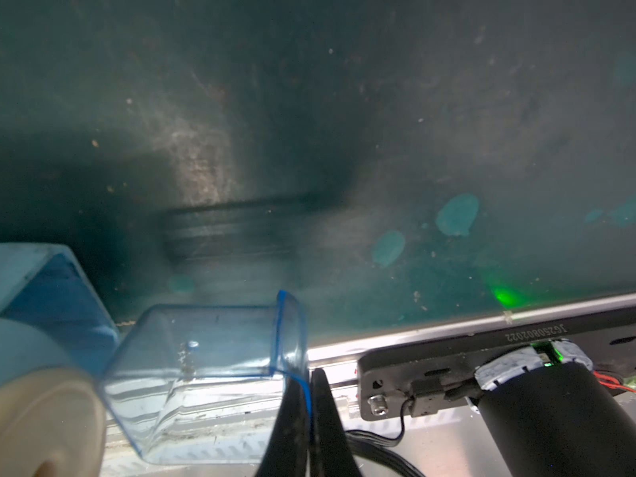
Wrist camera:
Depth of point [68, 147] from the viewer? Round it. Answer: That's 0.07 metres.
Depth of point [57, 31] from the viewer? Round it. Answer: That's 0.06 metres.
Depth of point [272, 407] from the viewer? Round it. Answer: That's 0.14 metres.
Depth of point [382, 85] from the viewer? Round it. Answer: That's 0.08 metres.
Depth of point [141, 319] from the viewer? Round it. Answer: That's 0.10 metres.
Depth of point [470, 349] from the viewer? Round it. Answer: That's 0.15 metres.
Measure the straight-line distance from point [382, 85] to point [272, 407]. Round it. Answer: Estimated: 0.14 metres.
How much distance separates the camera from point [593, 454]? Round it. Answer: Maybe 0.14 metres.
